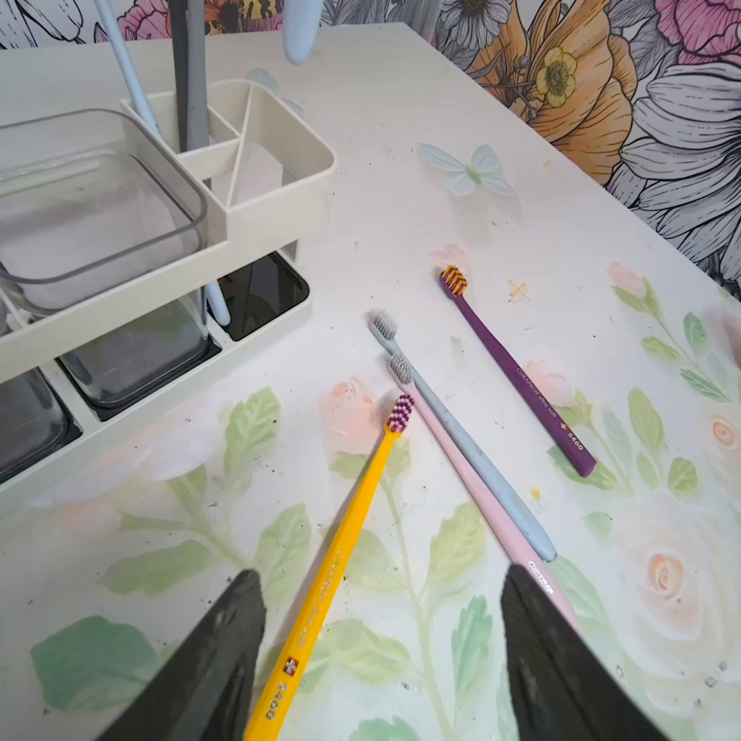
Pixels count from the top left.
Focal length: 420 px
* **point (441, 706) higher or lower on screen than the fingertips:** lower
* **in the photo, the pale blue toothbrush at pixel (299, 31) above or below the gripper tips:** above
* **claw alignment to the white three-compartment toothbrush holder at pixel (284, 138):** 55 millimeters to the left, 86 millimeters up
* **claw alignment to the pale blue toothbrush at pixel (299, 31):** 35 millimeters to the left, 123 millimeters up
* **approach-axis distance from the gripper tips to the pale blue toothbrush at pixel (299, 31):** 145 millimeters
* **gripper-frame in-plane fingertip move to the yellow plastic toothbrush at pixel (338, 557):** 25 millimeters to the left, 94 millimeters down
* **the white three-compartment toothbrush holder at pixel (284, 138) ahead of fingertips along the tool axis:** 190 millimeters
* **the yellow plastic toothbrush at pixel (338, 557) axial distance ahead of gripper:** 85 millimeters
